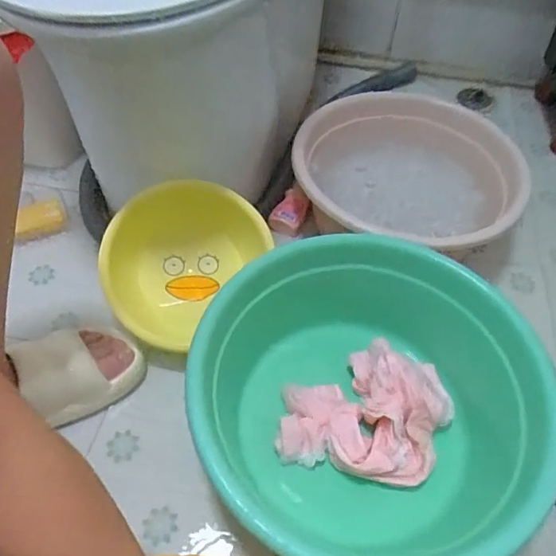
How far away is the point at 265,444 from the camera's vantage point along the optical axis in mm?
609

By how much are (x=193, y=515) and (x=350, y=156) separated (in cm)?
59.0

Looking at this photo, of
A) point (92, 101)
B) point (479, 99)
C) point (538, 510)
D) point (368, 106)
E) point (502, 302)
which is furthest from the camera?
point (479, 99)

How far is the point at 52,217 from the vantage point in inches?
31.20

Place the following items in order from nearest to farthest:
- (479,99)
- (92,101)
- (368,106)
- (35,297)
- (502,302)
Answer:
(502,302) → (92,101) → (35,297) → (368,106) → (479,99)

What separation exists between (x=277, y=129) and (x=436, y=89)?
0.380 m

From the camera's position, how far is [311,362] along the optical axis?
68.8 centimetres

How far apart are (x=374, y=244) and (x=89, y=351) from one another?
15.52 inches

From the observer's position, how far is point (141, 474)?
0.592 metres

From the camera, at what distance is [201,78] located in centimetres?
77.5

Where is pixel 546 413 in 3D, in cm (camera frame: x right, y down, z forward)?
(27.8, 14.0, 50.3)

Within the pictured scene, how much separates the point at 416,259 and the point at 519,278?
10.03 inches

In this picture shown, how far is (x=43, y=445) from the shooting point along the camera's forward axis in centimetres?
30.0

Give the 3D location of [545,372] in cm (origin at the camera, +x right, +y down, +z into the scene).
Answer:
(28.8, 10.2, 52.2)

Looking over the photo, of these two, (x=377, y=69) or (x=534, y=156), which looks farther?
(x=377, y=69)

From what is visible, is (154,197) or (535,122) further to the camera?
(535,122)

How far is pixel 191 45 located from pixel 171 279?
1.043 ft

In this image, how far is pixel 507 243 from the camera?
78.7cm

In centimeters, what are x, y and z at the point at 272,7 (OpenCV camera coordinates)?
(-0.6, -27.8, 49.9)

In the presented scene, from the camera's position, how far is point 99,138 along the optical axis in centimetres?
70.3

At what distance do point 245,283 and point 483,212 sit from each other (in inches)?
15.46

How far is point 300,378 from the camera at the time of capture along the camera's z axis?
67.5 centimetres

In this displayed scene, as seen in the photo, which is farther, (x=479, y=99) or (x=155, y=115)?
(x=479, y=99)
